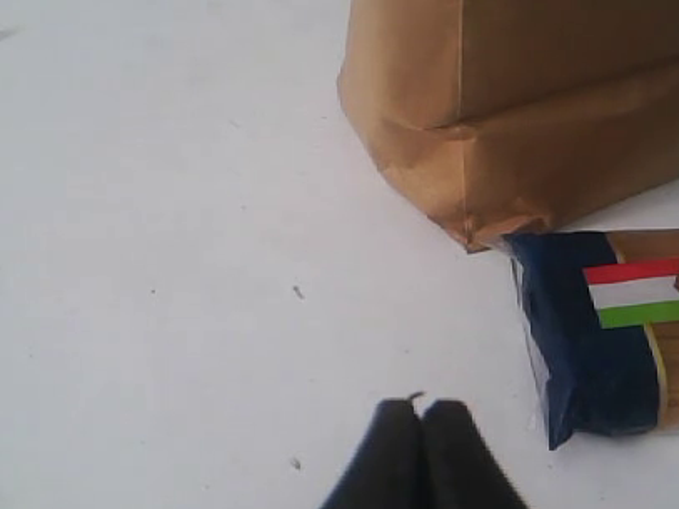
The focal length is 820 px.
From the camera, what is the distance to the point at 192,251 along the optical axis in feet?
1.148

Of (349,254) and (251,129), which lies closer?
(349,254)

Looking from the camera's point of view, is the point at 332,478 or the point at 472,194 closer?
the point at 332,478

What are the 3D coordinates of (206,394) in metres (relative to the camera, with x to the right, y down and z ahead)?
(-0.046, 0.049, 0.295)

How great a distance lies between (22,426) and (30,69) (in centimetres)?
23.5

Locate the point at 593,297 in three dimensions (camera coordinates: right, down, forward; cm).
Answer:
(8.9, 1.5, 28.2)

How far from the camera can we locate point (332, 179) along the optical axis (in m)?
0.381

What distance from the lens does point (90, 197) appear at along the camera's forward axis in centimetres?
37.8

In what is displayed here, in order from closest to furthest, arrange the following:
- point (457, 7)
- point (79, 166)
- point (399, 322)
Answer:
1. point (457, 7)
2. point (399, 322)
3. point (79, 166)

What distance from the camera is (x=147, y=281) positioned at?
338mm

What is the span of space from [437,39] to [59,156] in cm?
20.5

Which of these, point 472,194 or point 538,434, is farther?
point 472,194

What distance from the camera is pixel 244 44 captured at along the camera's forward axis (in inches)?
18.58

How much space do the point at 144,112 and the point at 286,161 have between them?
0.084 metres

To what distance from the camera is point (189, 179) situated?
38.4 cm

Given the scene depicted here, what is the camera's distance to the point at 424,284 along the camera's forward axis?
0.329 m

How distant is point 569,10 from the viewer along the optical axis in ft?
0.895

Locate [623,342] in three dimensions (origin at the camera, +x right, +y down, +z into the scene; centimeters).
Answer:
(9.4, 2.9, 26.6)

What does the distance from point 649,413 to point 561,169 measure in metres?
0.106

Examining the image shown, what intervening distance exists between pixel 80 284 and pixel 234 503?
0.121 meters

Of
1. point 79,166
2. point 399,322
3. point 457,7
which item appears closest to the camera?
point 457,7

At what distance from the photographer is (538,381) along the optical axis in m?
0.285

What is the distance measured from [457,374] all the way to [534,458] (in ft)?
0.137
